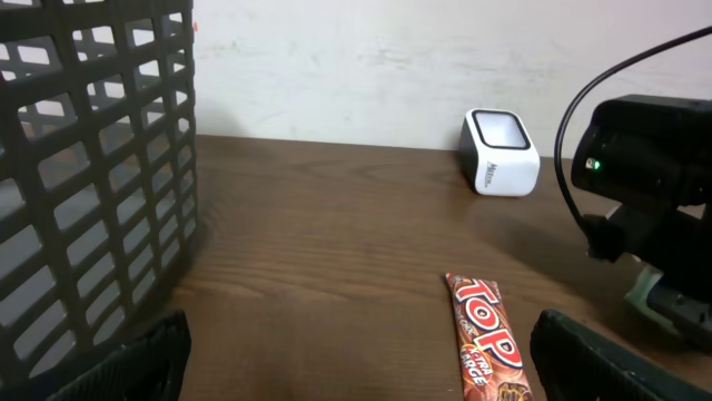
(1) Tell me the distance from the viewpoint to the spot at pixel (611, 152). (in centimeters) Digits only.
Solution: 23.1
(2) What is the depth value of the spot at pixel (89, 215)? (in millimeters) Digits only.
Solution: 182
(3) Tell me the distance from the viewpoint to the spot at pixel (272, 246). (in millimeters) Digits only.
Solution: 376
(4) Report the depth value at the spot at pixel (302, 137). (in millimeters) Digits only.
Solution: 617
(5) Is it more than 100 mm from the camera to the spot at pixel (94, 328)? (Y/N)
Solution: Y
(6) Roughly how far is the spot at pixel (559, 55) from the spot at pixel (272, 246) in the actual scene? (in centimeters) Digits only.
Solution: 51.2
